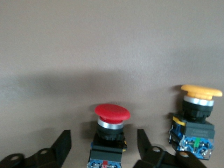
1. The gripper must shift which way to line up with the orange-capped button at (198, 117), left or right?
Right, no doubt.
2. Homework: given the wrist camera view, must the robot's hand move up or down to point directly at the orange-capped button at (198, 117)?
Shift up.
